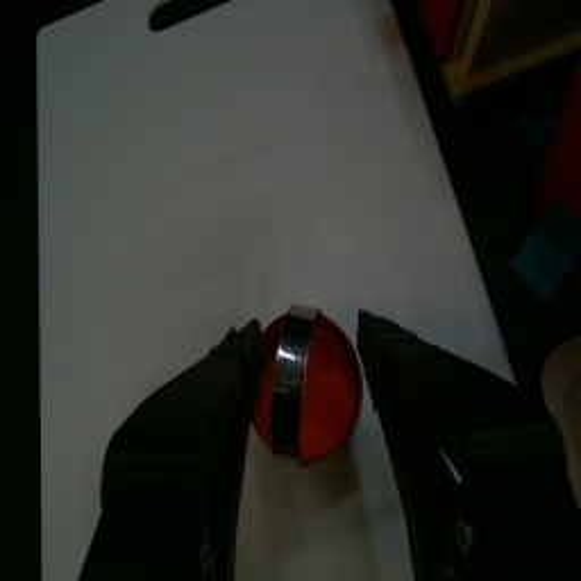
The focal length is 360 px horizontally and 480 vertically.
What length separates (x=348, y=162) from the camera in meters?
0.22

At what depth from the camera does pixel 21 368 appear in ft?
0.75

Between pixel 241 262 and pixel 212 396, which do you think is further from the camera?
pixel 241 262

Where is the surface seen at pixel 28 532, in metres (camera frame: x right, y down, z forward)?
(-0.150, 0.104, 0.203)

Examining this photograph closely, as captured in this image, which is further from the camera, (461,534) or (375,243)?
(375,243)

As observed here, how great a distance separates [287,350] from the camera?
13.5 centimetres

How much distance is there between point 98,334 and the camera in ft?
0.73

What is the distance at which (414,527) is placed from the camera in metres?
0.10

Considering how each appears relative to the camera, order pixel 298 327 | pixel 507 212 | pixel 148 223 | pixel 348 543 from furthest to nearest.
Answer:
pixel 148 223, pixel 507 212, pixel 348 543, pixel 298 327

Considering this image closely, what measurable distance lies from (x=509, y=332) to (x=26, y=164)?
0.34 m

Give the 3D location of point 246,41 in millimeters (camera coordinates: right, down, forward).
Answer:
(-31, -136, 257)

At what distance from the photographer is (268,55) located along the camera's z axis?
0.25m

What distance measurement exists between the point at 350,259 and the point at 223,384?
130 mm

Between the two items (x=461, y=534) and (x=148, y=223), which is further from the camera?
(x=148, y=223)

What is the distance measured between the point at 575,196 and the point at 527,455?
14.3 centimetres

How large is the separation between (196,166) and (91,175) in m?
0.08

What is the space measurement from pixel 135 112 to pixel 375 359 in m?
0.23

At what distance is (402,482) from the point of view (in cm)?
10.7

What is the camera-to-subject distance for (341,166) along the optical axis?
0.22 metres

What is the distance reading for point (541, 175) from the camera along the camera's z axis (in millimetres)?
192

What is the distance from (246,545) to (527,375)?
0.523ft

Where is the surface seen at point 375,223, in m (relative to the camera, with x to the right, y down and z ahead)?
(0.052, -0.030, 0.211)

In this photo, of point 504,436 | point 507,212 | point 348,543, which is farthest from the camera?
point 507,212
